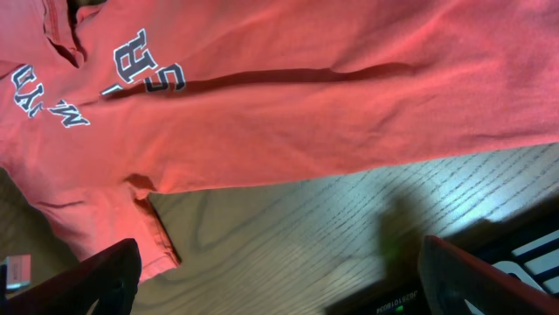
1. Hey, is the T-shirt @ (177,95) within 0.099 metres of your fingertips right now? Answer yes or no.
no
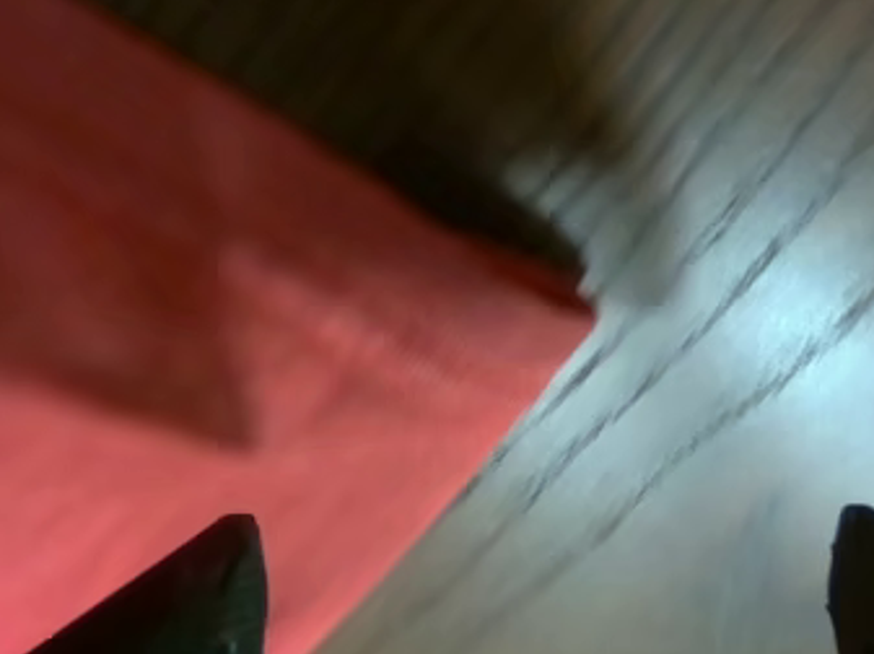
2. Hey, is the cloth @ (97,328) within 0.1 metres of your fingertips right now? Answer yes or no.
yes
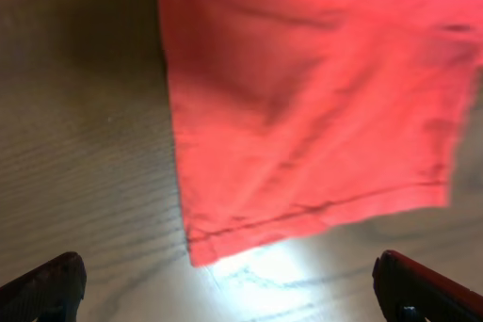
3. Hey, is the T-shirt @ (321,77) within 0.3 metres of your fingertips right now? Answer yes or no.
yes
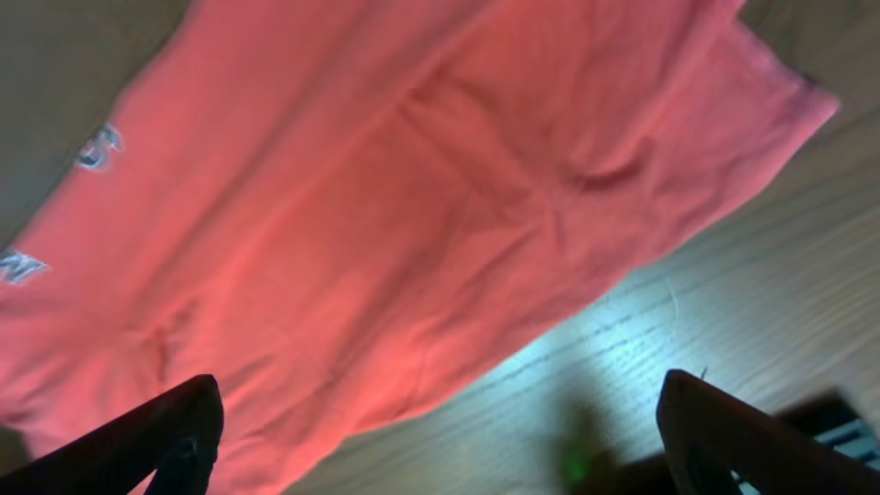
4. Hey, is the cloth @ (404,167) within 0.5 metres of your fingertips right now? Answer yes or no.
yes
